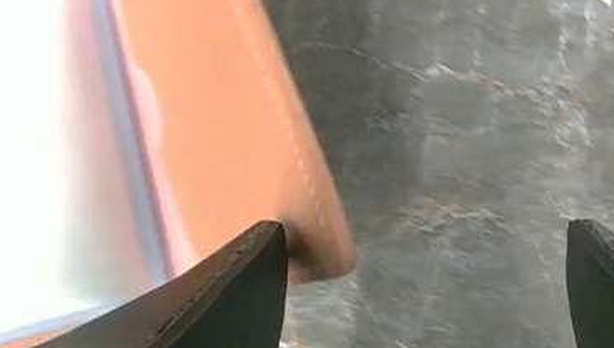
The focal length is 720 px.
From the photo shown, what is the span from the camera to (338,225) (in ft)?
0.46

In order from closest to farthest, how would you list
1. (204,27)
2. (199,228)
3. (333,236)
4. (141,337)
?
1. (141,337)
2. (333,236)
3. (204,27)
4. (199,228)

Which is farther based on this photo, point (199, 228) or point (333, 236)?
point (199, 228)

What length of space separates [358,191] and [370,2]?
5.5 centimetres

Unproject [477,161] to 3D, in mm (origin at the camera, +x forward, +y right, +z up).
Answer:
(199, 48, 4)

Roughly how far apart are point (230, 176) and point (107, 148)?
4.6 cm

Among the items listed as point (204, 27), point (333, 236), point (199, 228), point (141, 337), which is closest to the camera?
point (141, 337)

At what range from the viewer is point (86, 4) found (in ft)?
0.66

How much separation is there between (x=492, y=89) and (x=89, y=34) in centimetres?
11.0

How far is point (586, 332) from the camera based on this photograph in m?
0.13

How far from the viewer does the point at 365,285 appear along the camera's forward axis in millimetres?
199

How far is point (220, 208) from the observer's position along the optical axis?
0.17 metres

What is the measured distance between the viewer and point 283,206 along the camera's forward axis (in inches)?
5.90

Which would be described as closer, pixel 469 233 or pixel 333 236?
pixel 333 236

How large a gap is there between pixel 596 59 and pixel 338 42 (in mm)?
75

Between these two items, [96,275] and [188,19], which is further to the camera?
[96,275]

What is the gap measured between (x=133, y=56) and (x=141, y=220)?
0.139 ft

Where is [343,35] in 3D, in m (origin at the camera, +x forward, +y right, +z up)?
(0.207, 0.011, 0.040)

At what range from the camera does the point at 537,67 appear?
0.20m

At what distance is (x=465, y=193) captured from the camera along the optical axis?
0.20 metres

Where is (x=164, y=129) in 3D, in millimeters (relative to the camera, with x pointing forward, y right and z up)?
(188, -34, 11)

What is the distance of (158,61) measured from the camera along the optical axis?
0.18 meters
